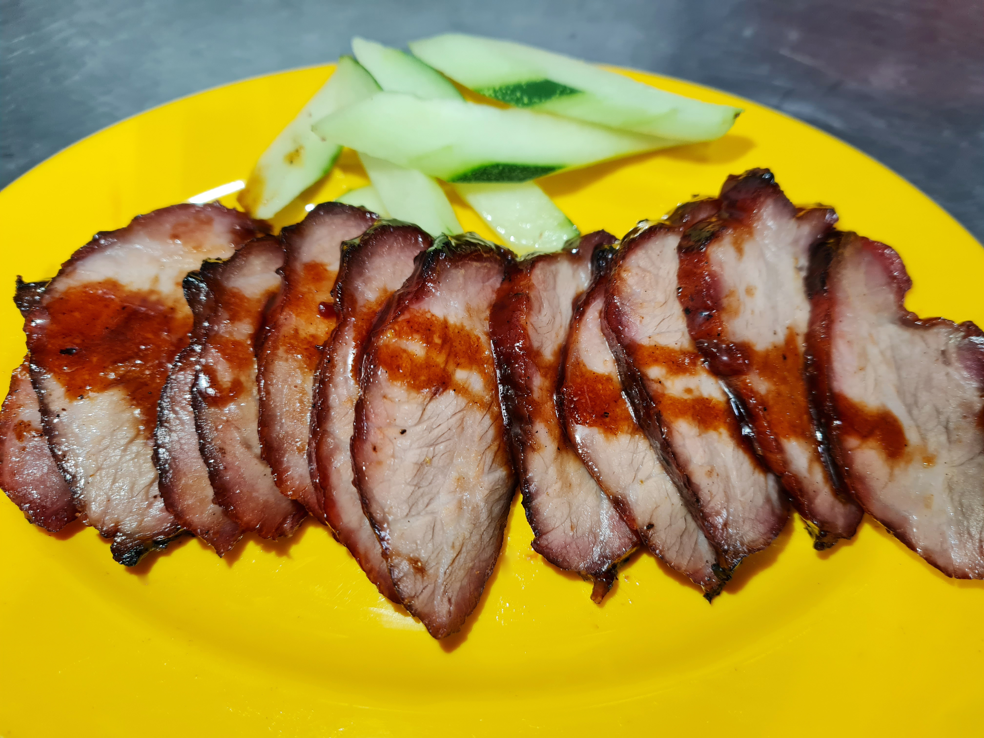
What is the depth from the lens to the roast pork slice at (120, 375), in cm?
16.4
